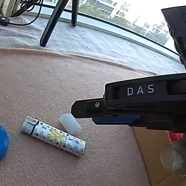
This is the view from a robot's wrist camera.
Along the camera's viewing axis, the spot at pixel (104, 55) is 49.8 cm out.
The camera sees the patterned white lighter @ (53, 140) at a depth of 22.5 cm.
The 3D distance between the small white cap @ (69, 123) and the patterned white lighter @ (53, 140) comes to 3.7 cm.
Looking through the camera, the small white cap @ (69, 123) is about 25.5 cm away.
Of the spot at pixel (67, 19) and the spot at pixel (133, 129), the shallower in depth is the spot at pixel (133, 129).
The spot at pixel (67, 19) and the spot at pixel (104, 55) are 15.8 cm apart.
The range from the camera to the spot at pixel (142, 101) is 13.2 cm.
